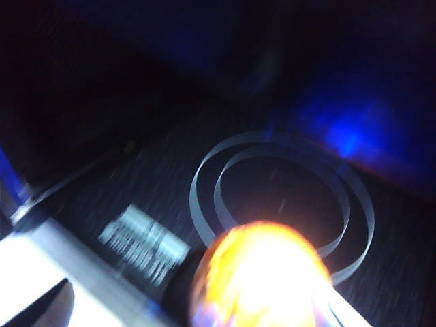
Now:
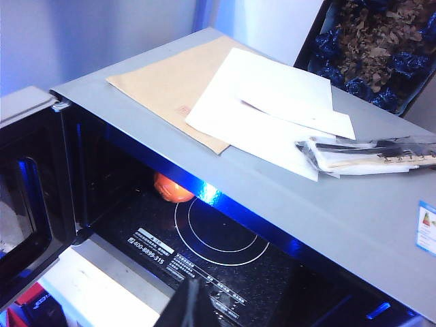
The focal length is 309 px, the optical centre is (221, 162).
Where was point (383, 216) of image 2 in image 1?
out of view
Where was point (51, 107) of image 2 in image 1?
out of view
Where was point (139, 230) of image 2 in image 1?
[126, 214]
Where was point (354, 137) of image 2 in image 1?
out of view
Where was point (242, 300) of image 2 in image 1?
out of view
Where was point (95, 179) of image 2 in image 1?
[13, 106]
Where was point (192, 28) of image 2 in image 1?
out of view
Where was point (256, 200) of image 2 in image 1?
out of view
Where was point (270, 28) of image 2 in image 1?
out of view
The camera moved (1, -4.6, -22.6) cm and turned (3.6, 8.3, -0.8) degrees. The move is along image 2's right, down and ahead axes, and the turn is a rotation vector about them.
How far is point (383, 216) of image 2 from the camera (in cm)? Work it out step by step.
Same point in image 1: out of view, so can't triangulate
Depth ≈ 27.5 cm
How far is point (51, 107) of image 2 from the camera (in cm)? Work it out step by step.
Same point in image 1: out of view, so can't triangulate
Depth ≈ 27.7 cm
